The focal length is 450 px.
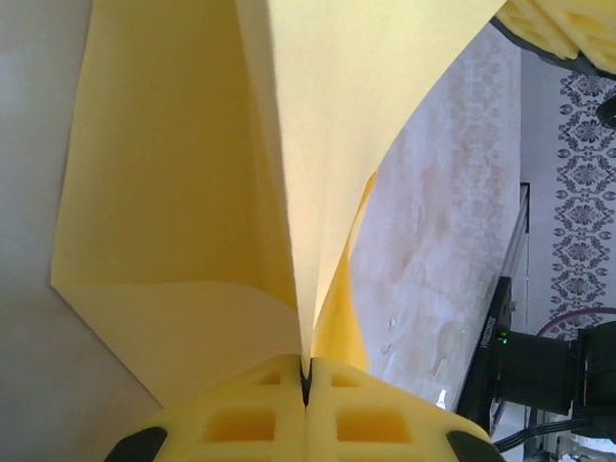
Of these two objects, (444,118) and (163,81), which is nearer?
(163,81)

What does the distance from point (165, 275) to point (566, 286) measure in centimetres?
72.5

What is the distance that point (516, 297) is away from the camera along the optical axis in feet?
1.908

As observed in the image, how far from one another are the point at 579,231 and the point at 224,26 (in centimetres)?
68.0

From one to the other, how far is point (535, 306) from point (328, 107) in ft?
2.424

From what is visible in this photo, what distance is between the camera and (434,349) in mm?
270

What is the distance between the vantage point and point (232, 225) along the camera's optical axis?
85mm

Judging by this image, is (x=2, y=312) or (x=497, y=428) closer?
(x=2, y=312)

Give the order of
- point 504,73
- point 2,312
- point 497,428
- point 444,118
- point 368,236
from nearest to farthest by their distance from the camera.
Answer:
point 2,312 → point 368,236 → point 444,118 → point 504,73 → point 497,428

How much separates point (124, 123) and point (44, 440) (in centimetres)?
5.3

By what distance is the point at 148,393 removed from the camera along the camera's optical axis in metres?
0.089

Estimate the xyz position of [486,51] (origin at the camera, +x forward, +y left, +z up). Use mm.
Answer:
(335, -135, 136)

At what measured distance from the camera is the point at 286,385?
0.078 metres

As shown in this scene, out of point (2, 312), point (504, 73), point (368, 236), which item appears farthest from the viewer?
point (504, 73)

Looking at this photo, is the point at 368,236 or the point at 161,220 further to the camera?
the point at 368,236

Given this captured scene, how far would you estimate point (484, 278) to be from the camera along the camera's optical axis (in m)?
0.395

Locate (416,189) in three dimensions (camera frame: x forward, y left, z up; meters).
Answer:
(0.220, -0.053, 0.020)

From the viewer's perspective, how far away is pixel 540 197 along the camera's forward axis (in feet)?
2.076

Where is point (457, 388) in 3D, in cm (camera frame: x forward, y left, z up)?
(33.4, -10.9, -11.5)

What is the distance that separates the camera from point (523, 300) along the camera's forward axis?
670 mm

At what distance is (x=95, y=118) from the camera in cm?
7.3

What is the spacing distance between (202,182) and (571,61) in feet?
0.402
